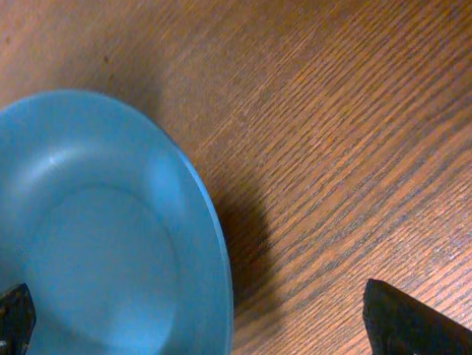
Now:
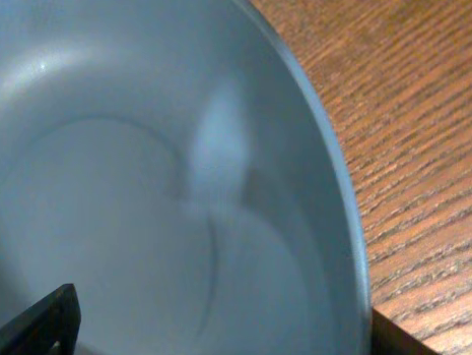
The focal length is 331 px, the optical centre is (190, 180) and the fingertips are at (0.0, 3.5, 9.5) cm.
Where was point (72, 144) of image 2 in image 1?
[76, 206]
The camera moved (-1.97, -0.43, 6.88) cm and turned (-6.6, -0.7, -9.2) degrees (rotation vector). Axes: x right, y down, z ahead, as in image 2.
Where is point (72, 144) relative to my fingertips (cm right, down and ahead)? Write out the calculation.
Match in image 1: (76, 206)
Lens distortion: small
Without the rotation = (76, 206) rotated by (6.6, 0.7, 9.2) degrees = (81, 150)
Shift in x = 81 - 72 = 9 px, too small to triangulate
Estimated depth: about 13.2 cm
Right of the camera = (x - centre x) * depth / focal length = (72 - 190) * 13.2 / 331 = -4.7 cm
Down from the camera = (y - centre y) * depth / focal length = (144 - 180) * 13.2 / 331 = -1.4 cm
Offset = (right, down, depth) - fingertips = (-4.7, -1.4, 13.2) - (0.0, 3.5, 9.5) = (-4.7, -4.9, 3.7) cm
Between the fingers? no
